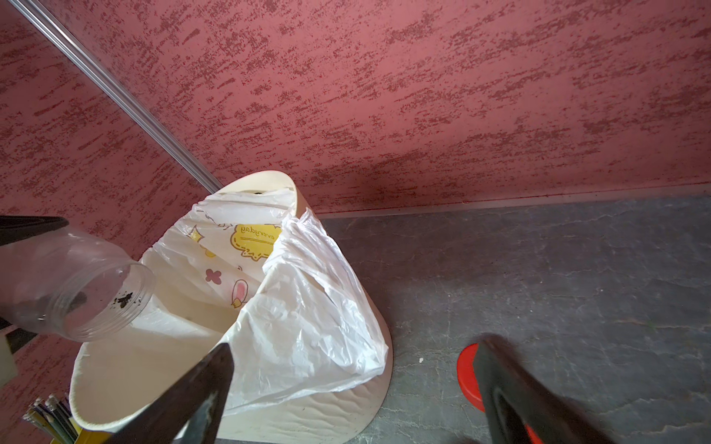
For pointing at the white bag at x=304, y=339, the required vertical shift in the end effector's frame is down.
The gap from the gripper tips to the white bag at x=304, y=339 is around 12 cm.
